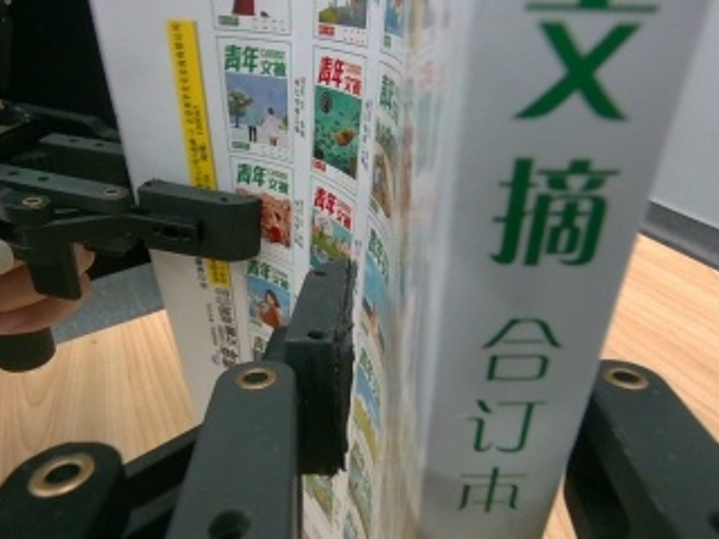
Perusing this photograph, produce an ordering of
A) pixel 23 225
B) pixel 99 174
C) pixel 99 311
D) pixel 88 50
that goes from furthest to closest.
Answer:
pixel 99 311
pixel 88 50
pixel 99 174
pixel 23 225

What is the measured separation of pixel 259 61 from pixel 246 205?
4.5cm

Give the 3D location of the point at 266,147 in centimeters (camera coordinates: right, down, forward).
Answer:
(-3.0, -4.0, 16.0)

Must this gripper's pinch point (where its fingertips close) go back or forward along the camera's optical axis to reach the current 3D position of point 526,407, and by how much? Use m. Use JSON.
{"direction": "back", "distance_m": 0.057}

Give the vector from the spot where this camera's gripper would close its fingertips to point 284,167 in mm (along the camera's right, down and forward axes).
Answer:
(-36, -40, 48)

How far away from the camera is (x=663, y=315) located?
0.33 metres

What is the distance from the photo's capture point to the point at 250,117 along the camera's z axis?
15.8 centimetres

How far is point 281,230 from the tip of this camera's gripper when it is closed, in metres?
0.07

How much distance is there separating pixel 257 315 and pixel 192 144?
0.07 meters

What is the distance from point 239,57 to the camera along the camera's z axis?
147mm

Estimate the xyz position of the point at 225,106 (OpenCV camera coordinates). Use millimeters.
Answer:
(-43, -53, 158)

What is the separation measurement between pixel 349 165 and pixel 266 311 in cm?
7.4

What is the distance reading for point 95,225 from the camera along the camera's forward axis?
15.8cm

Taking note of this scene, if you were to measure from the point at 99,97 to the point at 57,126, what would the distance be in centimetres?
105.3

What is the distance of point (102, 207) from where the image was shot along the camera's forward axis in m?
0.16

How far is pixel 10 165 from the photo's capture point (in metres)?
0.17

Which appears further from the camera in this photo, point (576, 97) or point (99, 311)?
point (99, 311)

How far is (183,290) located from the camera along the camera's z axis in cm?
19.7

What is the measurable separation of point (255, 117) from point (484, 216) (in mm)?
130

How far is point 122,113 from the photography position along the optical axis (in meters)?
0.16

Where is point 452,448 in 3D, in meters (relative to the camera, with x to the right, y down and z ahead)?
(0.011, 0.021, 0.058)

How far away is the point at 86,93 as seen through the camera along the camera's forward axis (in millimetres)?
1073

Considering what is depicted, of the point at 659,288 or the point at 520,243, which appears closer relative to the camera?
the point at 520,243

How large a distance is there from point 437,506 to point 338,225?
0.10 m

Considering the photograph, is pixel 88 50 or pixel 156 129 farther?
pixel 88 50

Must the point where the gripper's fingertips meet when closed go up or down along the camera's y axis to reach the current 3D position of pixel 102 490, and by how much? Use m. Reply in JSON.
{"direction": "down", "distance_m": 0.017}

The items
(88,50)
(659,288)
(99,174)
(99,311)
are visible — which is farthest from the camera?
(99,311)
